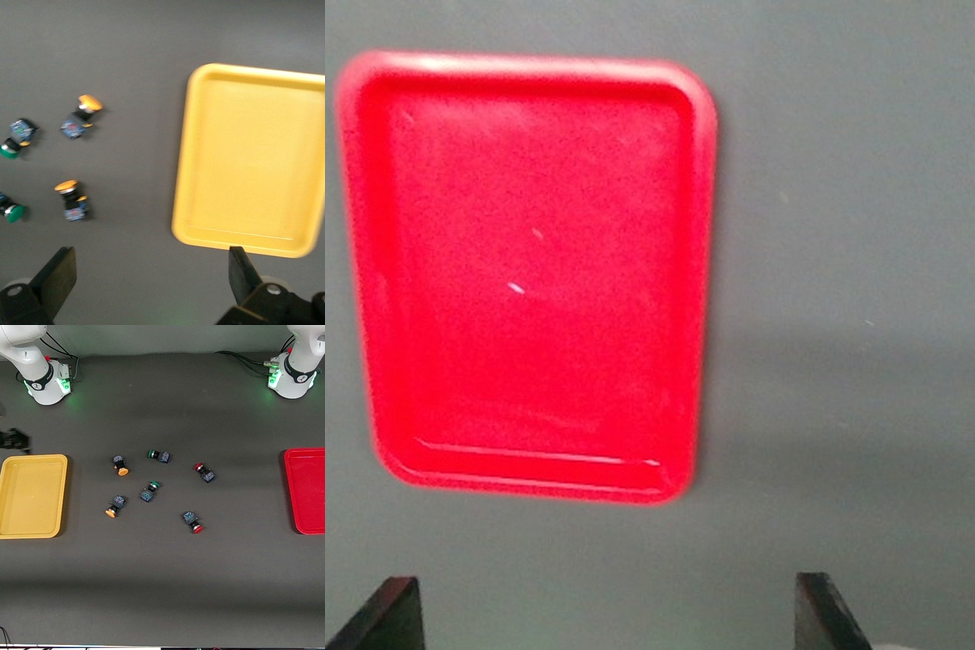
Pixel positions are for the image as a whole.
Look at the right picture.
How much more must the gripper move forward for its fingers to be level with the red tray at pixel (530, 279)?
(1) 347 mm
(2) 220 mm
Answer:
1
Lateral shift needed to align the end effector with the red tray at pixel (530, 279)?
(1) left: 85 mm
(2) right: 85 mm
Answer:
1
